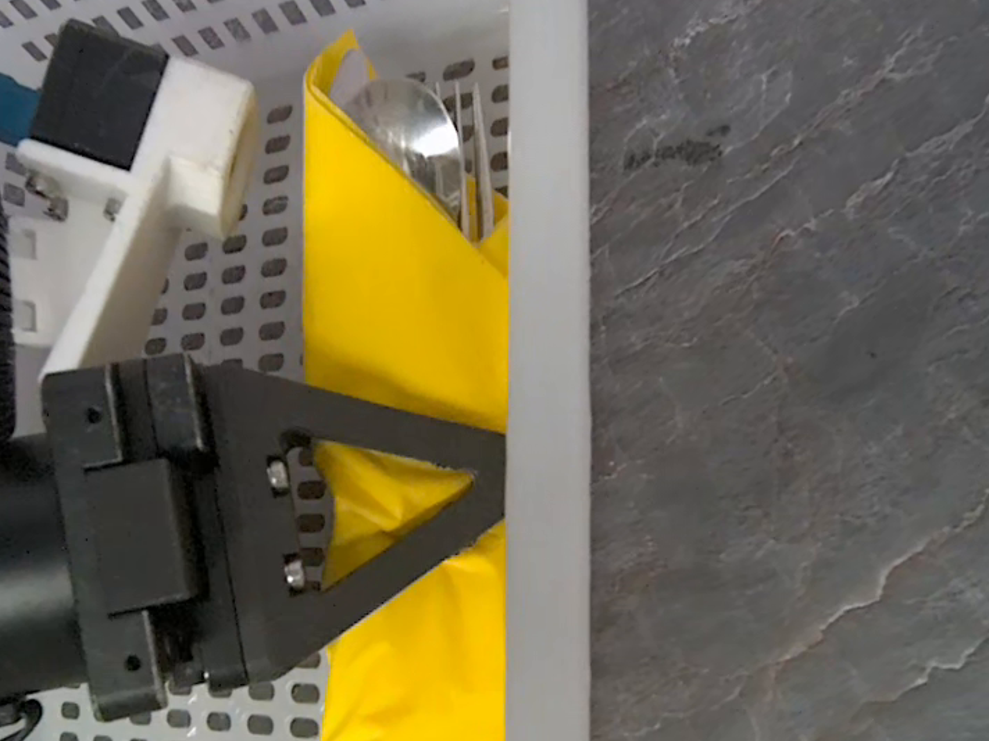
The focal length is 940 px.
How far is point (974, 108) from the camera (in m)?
0.221
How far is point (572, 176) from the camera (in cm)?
14.9
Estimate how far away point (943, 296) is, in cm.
22.0
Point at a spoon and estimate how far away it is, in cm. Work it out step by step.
Position in the image: (389, 106)
Edges: (370, 81), (464, 185)
Span in the image = sqrt((464 - 370)^2 + (185 - 81)^2) = 140 px
Actual span ≈ 4.1 cm
Distance from the camera = focal length * actual span / span in the image = 940 * 4.1 / 140 = 27.5 cm
